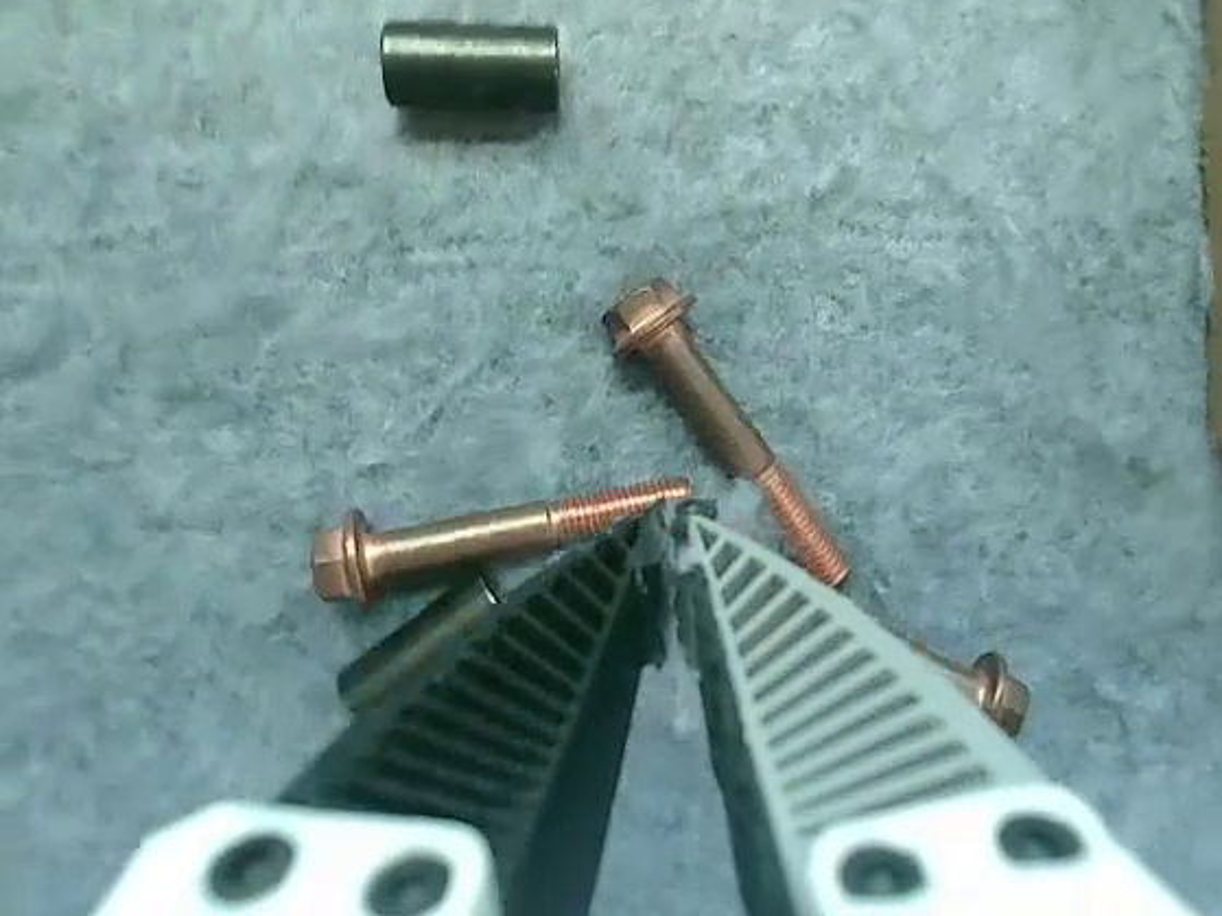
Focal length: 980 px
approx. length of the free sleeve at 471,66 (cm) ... 4
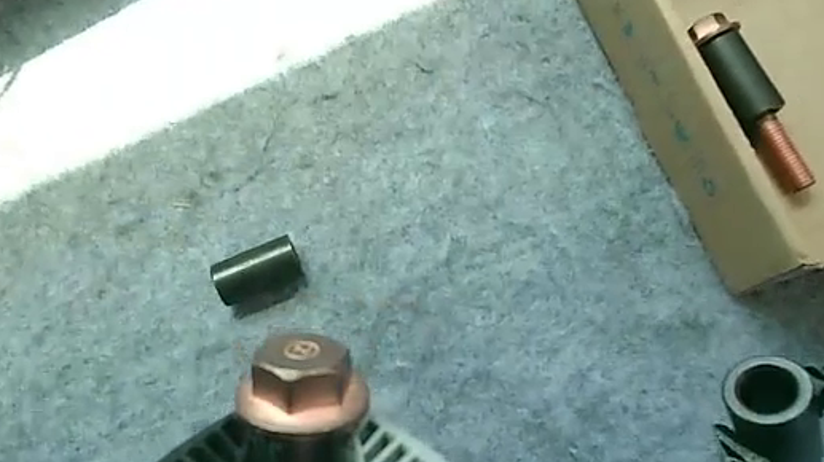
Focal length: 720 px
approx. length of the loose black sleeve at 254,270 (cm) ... 3
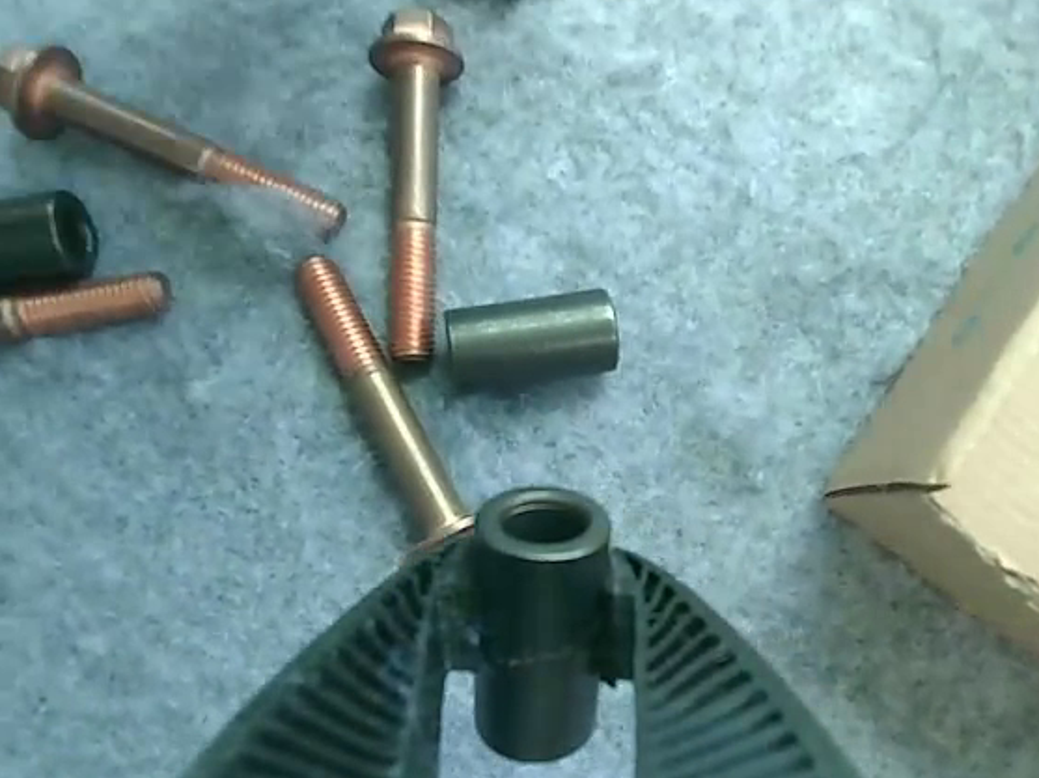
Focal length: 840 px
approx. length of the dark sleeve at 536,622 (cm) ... 4
